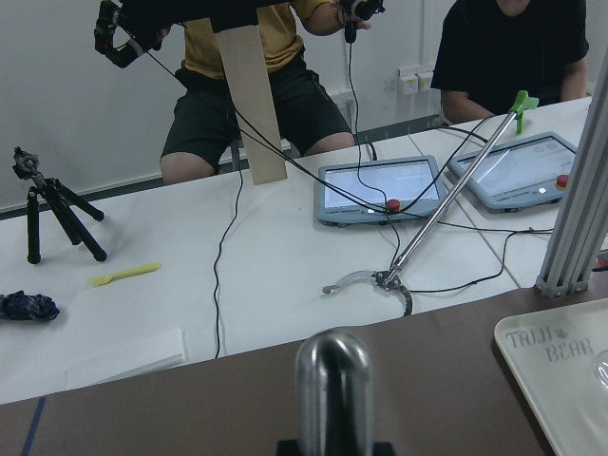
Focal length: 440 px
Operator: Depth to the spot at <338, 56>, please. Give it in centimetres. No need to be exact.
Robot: The spot at <338, 56> appears at a camera distance of 239 centimetres.
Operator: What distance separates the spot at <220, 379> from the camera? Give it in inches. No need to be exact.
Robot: In camera coordinates, the spot at <220, 379> has a depth of 25 inches.
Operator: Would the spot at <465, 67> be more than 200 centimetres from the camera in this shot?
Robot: Nope
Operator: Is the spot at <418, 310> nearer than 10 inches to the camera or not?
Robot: Nope
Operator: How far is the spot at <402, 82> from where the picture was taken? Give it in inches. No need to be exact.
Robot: The camera is separated from the spot at <402, 82> by 99 inches.
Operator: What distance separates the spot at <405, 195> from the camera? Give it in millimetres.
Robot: In this image, the depth of the spot at <405, 195> is roughly 1038 millimetres.
